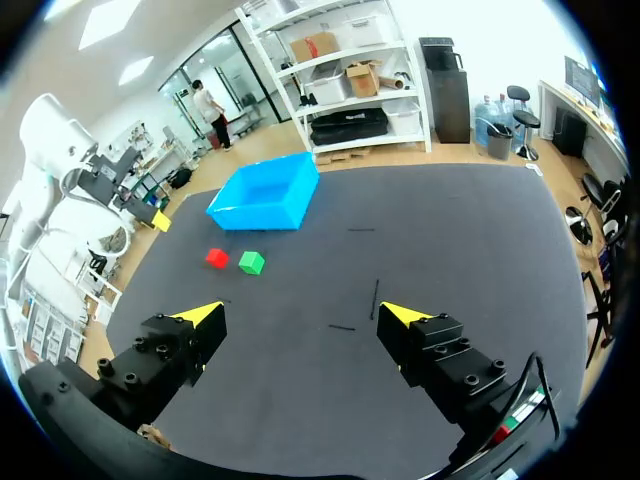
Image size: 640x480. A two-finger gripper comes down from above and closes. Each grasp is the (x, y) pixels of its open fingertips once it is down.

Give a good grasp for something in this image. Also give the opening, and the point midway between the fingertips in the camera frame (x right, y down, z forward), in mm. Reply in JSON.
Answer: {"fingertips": [[210, 274], [229, 247]], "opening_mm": 72, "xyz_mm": [-188, 59, 421]}

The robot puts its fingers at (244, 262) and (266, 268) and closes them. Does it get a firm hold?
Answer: Yes

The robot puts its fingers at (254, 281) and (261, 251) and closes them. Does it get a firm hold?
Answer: Yes

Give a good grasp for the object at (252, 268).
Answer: [[246, 278], [262, 252]]

